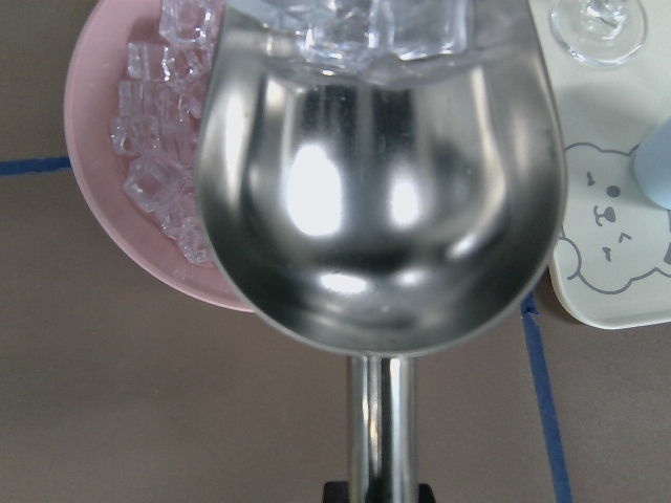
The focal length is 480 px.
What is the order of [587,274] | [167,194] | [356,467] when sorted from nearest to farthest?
[356,467] < [167,194] < [587,274]

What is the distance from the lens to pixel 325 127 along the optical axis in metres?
0.144

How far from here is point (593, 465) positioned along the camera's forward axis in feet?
0.968

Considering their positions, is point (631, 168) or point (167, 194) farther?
point (631, 168)

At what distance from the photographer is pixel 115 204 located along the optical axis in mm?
227

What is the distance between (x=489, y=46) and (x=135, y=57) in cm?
18.7

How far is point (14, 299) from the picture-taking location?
0.967 feet

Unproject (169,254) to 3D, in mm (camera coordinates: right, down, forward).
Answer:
(-81, 2, 236)

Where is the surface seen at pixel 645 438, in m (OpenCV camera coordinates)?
(0.191, 0.117, 0.299)

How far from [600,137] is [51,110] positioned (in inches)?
14.44

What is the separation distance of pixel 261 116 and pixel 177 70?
14.8 cm

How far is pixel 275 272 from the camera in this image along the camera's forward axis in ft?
0.422

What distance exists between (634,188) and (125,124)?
321mm

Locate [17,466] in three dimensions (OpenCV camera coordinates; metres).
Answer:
(-0.185, 0.126, 0.279)

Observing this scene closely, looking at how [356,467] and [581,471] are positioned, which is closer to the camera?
[356,467]

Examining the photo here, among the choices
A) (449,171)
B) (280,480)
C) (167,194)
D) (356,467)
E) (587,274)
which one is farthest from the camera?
(587,274)

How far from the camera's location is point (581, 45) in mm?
341

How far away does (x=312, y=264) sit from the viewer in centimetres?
13.0

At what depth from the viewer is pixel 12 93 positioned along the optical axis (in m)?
0.316

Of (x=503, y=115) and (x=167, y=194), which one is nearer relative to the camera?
(x=503, y=115)

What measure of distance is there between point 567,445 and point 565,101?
0.744ft

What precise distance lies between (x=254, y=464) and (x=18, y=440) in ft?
0.453

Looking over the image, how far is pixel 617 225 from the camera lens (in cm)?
32.1
